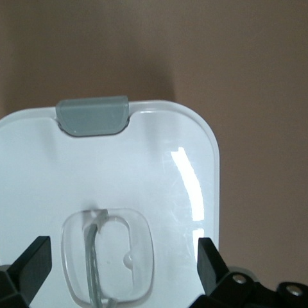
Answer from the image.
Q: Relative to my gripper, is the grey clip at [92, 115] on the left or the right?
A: left
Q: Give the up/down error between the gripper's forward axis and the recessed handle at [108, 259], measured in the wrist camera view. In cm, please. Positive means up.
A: -6
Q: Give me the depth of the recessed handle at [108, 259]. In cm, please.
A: 27
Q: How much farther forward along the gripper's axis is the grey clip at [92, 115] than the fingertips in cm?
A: 6
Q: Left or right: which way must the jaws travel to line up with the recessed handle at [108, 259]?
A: left
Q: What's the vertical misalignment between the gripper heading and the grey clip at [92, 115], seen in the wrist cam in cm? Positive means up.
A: +9
